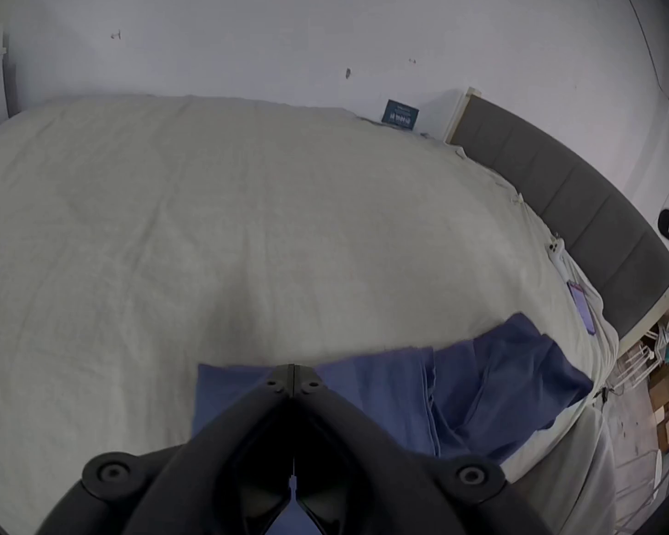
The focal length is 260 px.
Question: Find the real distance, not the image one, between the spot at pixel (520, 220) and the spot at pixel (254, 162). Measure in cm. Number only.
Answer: 74.5

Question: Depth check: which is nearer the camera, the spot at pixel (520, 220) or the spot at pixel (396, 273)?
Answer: spot at pixel (396, 273)

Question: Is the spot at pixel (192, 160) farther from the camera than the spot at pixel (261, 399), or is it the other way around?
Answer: spot at pixel (192, 160)

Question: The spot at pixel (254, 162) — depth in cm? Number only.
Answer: 41.9

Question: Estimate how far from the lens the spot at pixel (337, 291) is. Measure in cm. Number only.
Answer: 28.7

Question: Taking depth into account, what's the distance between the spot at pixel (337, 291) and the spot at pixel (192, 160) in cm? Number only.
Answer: 32.4

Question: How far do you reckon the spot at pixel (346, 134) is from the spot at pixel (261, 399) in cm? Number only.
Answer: 75.1

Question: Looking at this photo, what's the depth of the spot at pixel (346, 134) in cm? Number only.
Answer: 69.3

